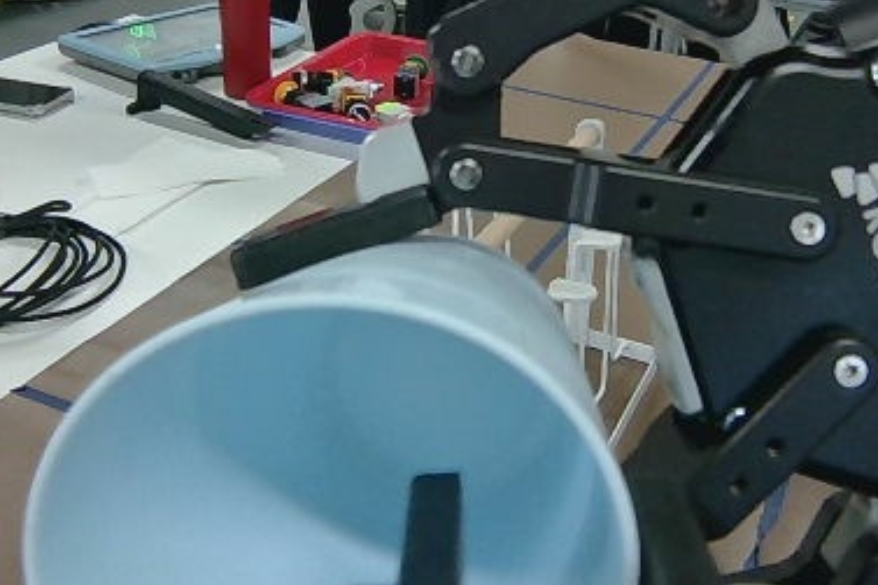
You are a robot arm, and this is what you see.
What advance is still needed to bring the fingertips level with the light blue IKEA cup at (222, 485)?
2.6 cm
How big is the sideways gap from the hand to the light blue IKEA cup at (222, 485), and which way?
5.7 cm left
